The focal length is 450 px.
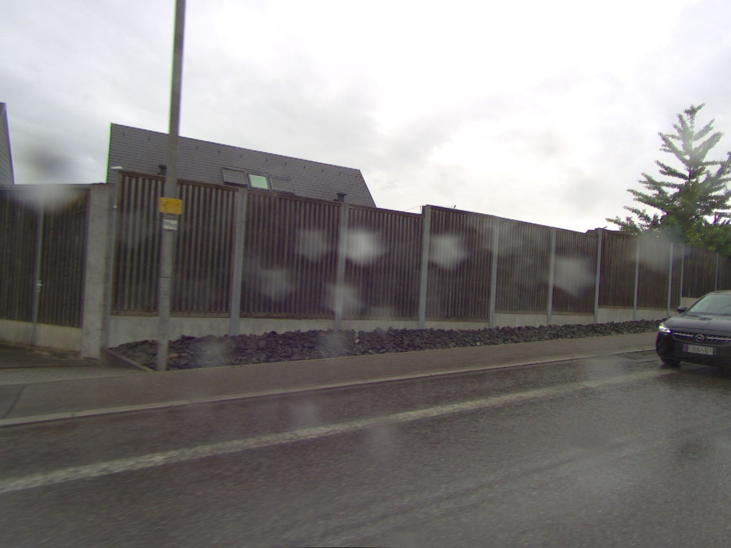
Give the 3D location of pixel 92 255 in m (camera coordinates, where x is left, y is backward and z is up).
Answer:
(4.81, -7.70, 0.32)

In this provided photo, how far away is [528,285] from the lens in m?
13.2

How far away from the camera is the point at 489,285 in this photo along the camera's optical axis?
40.2 feet

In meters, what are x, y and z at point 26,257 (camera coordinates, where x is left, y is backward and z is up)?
(6.45, -8.24, 0.30)

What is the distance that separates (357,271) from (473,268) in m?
3.54

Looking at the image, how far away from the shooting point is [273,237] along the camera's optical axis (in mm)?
9202

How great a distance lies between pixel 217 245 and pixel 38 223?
327 cm

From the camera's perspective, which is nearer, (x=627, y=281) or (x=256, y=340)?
(x=256, y=340)

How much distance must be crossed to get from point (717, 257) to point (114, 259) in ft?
79.8

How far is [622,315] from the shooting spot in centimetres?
1618

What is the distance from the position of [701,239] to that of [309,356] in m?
23.3

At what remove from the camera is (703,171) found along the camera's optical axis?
2179 centimetres

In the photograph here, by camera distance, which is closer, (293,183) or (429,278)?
(429,278)

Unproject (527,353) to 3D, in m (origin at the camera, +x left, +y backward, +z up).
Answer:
(-3.20, -9.05, -1.51)

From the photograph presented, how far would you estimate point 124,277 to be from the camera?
25.8ft

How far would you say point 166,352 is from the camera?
21.9ft

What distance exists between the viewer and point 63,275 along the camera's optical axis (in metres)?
8.02

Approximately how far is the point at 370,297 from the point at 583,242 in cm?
817

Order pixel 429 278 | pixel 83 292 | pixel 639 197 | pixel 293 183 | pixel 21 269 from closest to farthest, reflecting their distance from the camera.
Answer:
1. pixel 83 292
2. pixel 21 269
3. pixel 429 278
4. pixel 639 197
5. pixel 293 183

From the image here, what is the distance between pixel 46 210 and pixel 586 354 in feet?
35.4

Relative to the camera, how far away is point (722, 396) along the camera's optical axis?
8.22m

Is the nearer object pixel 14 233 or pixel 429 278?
pixel 14 233

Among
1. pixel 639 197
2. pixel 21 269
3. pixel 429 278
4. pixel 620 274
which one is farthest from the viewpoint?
pixel 639 197
